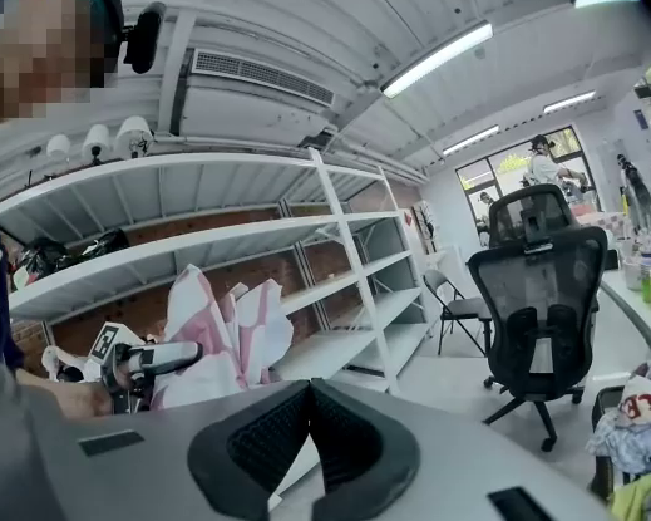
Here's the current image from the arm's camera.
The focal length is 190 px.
Q1. please estimate depth for the cloth located at (221, 328)
A1. around 0.21 m

Q2. The surface at (355, 301) is how far from the camera?
A2. around 2.14 m

Q3. Where along the depth axis is the surface at (285, 249), counting from the camera?
A3. around 1.63 m

Q4. Depth reading at the surface at (453, 148)?
A4. around 3.10 m

Q5. What's the depth to the surface at (181, 397)?
A5. around 0.14 m

Q6. How far is the surface at (322, 291) located from the cloth located at (221, 328)?
A6. around 0.83 m

Q7. farther from camera: the surface at (322, 291) or the surface at (336, 211)?
A7. the surface at (336, 211)

